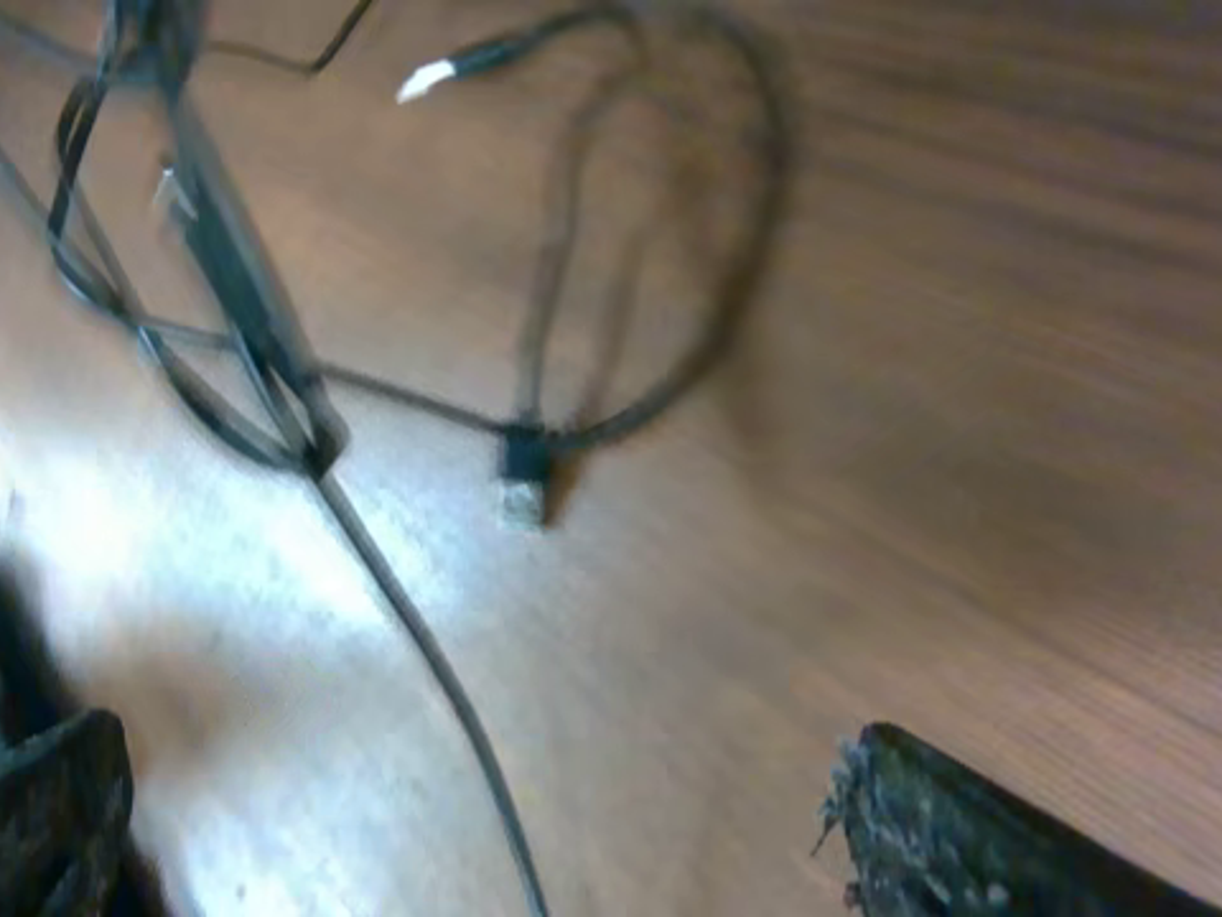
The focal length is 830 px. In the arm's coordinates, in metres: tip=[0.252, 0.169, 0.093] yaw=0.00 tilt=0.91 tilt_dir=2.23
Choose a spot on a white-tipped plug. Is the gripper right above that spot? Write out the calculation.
White-tipped plug: at (439, 72)
Spot straight below the gripper: (806, 716)
Gap right in the image ≈ -0.110 m
Gap up in the image ≈ 0.213 m
Image right, in the arm's axes = (cos(yaw), sin(yaw)) = (cos(0.00), sin(0.00)) = (1.000, 0.000)
Image up, in the arm's axes = (-sin(yaw), cos(yaw)) = (0.000, 1.000)
Move = gap right × image right + gap up × image up = -0.110 × (1.000, 0.000) + 0.213 × (0.000, 1.000) = (-0.110, 0.213) m
Goal = tip + move = (0.252, 0.169) + (-0.110, 0.213) = (0.142, 0.382) m
Distance to move = √((-0.110)² + 0.213²) = 0.240 m
Lined up (within 0.02 m)? 0.240 ≥ 0.02, so no
